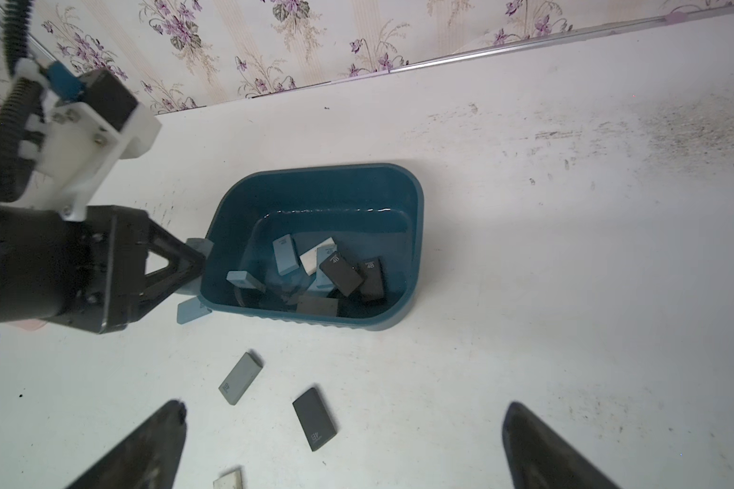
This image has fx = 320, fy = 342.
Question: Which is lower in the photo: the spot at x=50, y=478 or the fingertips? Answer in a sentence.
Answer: In the photo, the spot at x=50, y=478 appears lower than the fingertips.

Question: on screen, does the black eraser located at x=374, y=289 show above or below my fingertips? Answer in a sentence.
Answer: The black eraser located at x=374, y=289 appears above the fingertips in the image.

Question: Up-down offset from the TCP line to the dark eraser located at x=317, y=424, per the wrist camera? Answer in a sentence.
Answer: In the eye-in-hand camera, the up/down gap between the gripper's aim and the dark eraser located at x=317, y=424 is 190 mm down.

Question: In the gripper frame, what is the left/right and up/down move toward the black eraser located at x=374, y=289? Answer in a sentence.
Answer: The sideways and vertical offset from the gripper's axis to the black eraser located at x=374, y=289 is 36 mm to the right and 106 mm down.

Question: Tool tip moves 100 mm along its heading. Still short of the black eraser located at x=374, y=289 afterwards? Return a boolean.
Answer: True

